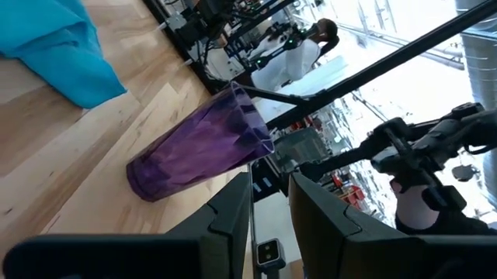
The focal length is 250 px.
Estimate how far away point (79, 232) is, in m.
0.211
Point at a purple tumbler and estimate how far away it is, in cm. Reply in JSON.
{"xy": [220, 139], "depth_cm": 25.3}
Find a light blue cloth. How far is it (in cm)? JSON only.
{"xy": [49, 38], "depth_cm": 23.9}
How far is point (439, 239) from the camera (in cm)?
3.6
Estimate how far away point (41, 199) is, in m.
0.197
